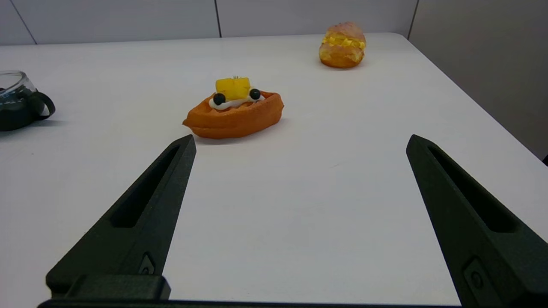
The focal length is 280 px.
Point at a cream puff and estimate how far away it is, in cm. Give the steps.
Pixel: (342, 45)
Opposite edges: (320, 45), (365, 45)
Size in pixels = 365 − 320 = 45 px
Actual size ≈ 7.5 cm
Depth = focal length × actual size ÷ size in pixels = 280 × 7.5 ÷ 45 = 46.7 cm
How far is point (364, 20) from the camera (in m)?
0.601
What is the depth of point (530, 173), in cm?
29.2
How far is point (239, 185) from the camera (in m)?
0.293
